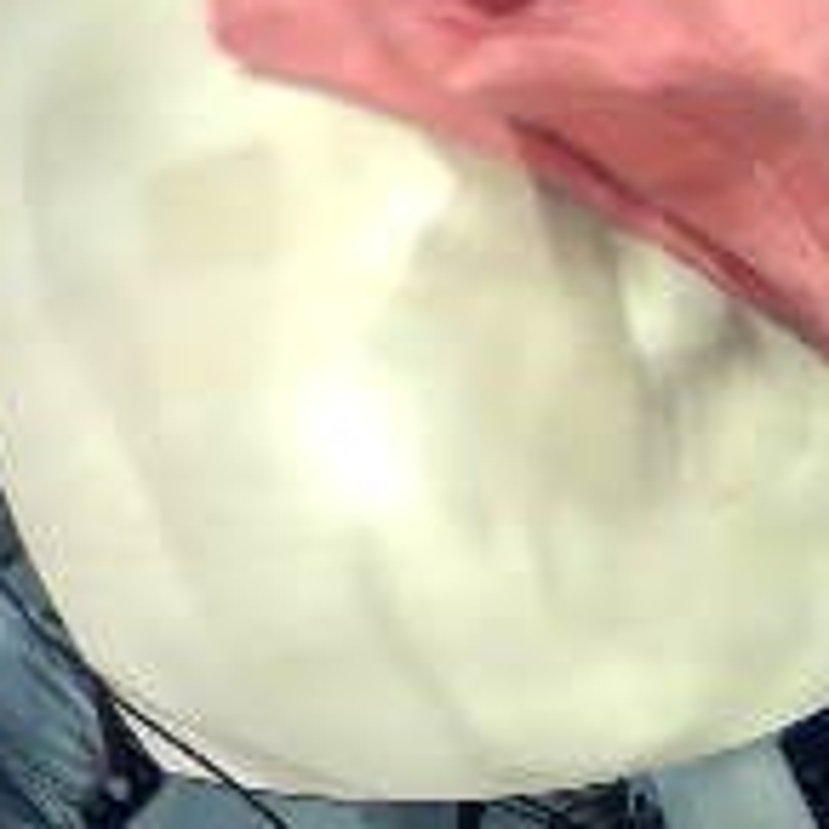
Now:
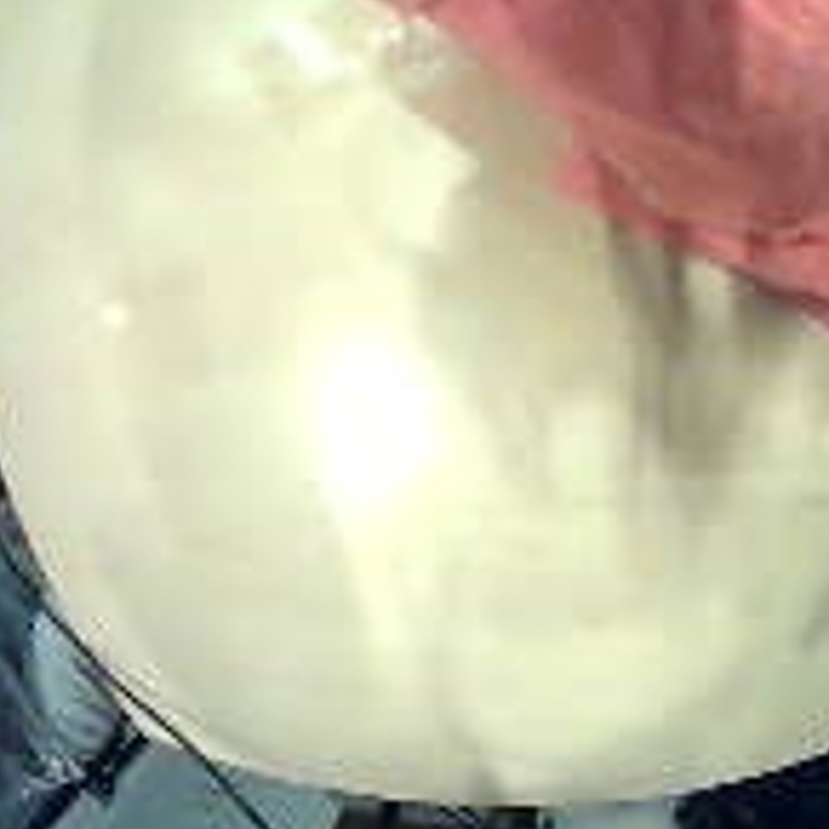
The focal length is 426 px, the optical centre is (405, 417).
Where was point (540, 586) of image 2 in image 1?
[665, 466]
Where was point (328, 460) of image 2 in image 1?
[421, 341]
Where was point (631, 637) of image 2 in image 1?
[755, 521]
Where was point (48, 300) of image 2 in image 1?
[64, 223]
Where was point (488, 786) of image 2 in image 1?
[598, 757]
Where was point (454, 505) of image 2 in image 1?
[570, 377]
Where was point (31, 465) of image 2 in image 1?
[27, 434]
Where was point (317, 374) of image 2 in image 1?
[406, 241]
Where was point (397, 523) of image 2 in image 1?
[505, 409]
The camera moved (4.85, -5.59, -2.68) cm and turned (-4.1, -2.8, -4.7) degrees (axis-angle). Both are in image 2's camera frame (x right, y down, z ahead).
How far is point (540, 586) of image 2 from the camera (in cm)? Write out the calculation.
Match in image 1: (665, 466)
Lens distortion: too large to triangulate
Estimated depth: about 17.3 cm
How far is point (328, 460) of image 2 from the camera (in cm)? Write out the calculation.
Match in image 1: (421, 341)
Lens distortion: small
Corrected for the turn = (421, 341) rotated by (4.1, 2.8, 4.7) degrees = (450, 311)
Parallax in y = 311 - 460 = -149 px
Pixels from centre = 311 - 417 = -106 px
Depth = (focal length * move down - pixels from centre * move ahead) / parallax = (426 * (-5.59) - (-106) * (-2.68)) / (-149) = (-2381.34 - 284.08) / (-149) = -2665.42 / (-149) = 17.9 cm
